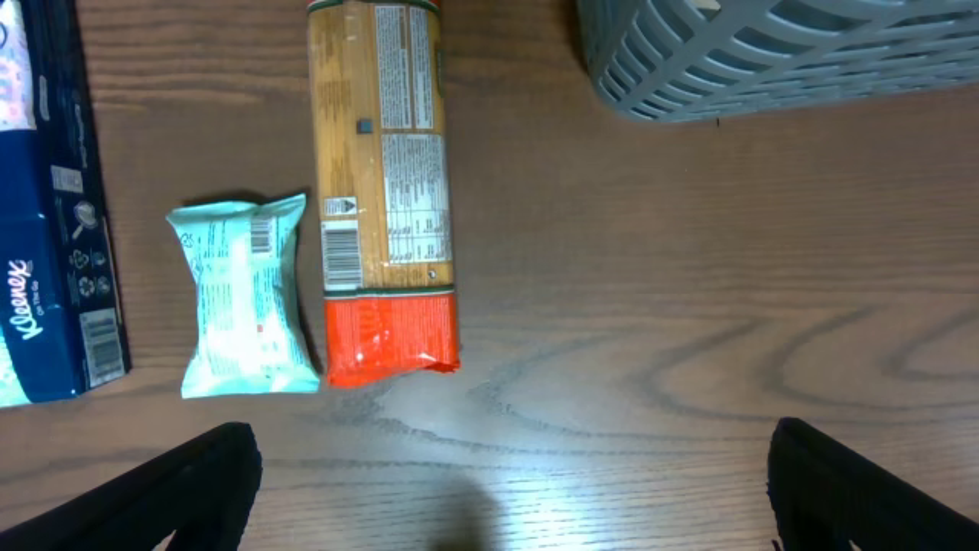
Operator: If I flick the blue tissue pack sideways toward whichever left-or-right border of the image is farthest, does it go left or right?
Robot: right
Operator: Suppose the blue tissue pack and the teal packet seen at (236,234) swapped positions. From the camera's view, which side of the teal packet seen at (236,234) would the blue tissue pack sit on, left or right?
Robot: right
